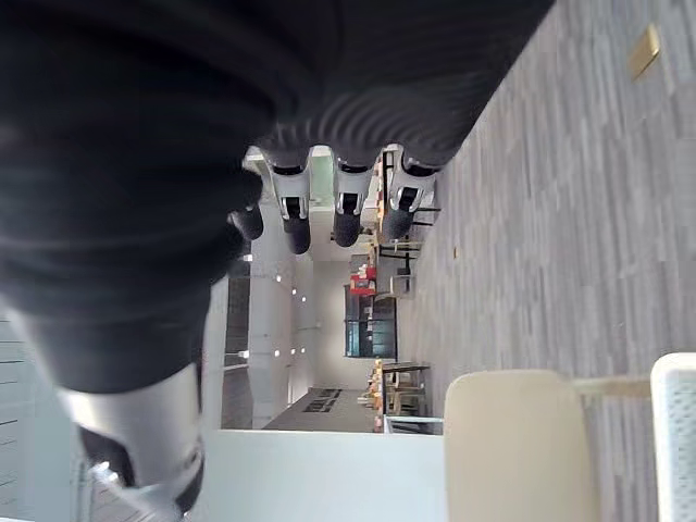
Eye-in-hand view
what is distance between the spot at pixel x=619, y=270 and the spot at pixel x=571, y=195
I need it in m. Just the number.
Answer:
0.44
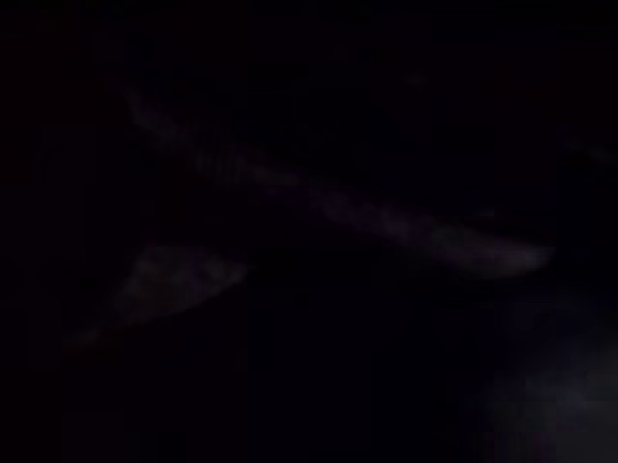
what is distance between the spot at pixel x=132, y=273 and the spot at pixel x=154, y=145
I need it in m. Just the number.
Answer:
0.04
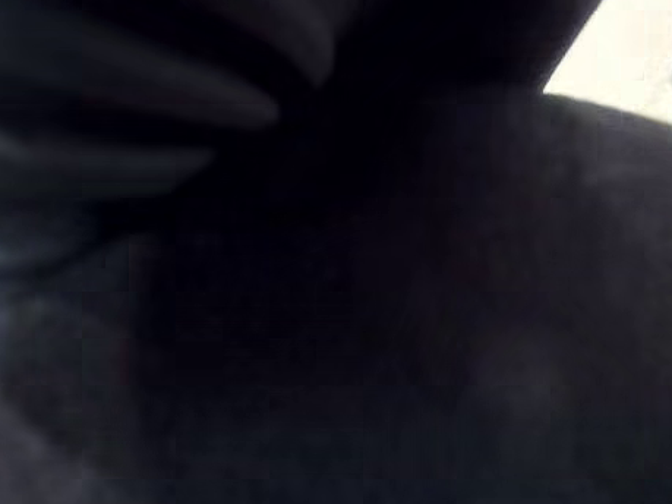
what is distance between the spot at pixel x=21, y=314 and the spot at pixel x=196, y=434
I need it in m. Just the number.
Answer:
0.04
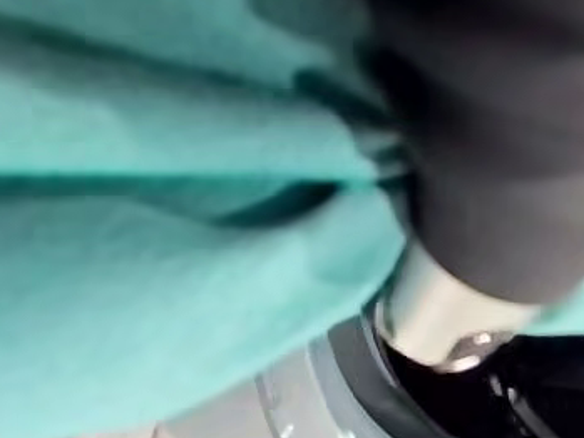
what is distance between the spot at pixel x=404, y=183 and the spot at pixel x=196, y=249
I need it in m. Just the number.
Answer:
0.03
